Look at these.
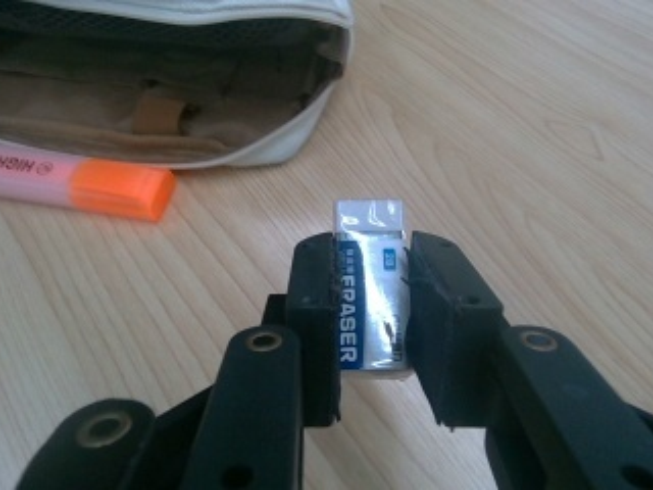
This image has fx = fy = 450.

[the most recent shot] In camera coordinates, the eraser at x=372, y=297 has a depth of 9.5 centimeters.
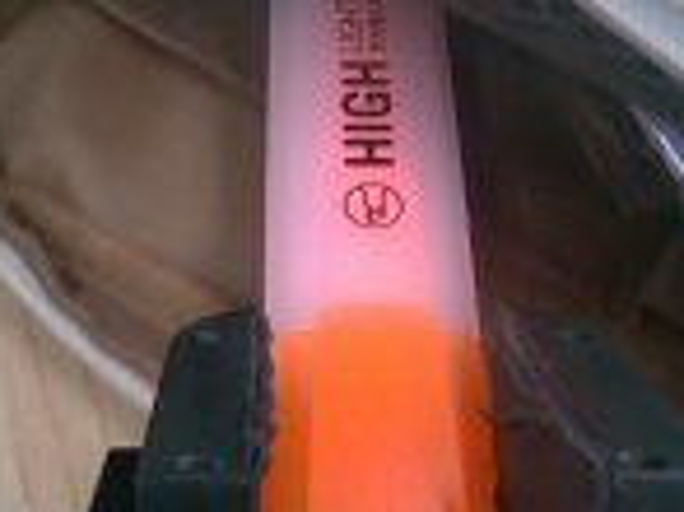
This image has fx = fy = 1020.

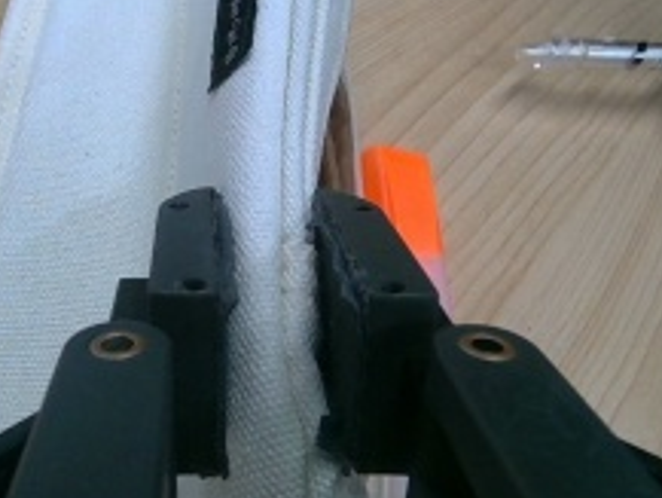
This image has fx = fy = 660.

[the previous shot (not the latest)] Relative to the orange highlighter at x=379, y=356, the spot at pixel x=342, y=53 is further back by 2.8 centimeters.
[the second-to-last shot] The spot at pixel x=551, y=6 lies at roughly 11.6 centimeters from the camera.
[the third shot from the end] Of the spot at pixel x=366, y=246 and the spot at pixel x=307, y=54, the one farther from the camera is the spot at pixel x=307, y=54.
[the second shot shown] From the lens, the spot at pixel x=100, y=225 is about 14.8 centimeters away.
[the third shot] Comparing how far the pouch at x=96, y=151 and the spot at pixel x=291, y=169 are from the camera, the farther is the pouch at x=96, y=151.
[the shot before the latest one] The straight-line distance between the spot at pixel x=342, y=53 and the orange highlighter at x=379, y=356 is 4.2 centimeters.
